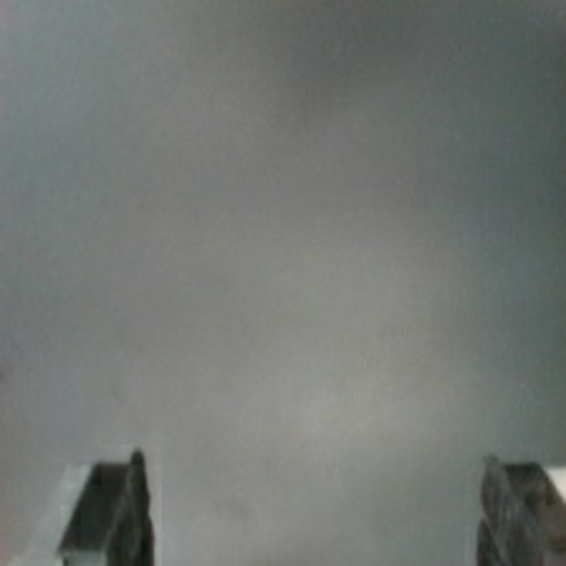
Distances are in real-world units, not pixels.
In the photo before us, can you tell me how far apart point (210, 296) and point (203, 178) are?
23 mm

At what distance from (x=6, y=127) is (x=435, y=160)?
0.440 ft

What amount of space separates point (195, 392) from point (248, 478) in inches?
1.12

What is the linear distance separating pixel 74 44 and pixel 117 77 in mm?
12

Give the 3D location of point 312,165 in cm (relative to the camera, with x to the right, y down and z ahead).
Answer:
(0.8, -2.1, 13.0)

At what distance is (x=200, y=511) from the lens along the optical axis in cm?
15.2

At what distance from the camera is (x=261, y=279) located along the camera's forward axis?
0.136 m

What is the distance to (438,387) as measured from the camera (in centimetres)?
15.4

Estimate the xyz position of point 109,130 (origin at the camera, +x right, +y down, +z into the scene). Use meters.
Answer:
(-0.053, -0.025, 0.121)

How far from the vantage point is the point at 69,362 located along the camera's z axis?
13.4 cm

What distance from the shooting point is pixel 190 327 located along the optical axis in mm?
137

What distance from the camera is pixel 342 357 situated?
14.6cm

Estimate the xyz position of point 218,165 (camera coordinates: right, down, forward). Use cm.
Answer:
(-2.2, -2.0, 12.7)

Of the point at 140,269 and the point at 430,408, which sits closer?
the point at 140,269

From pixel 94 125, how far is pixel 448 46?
110 mm

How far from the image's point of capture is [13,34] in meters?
0.113

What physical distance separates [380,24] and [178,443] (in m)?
0.106

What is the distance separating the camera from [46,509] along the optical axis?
143 millimetres

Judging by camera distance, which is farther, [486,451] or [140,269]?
[486,451]

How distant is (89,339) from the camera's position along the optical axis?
0.133m
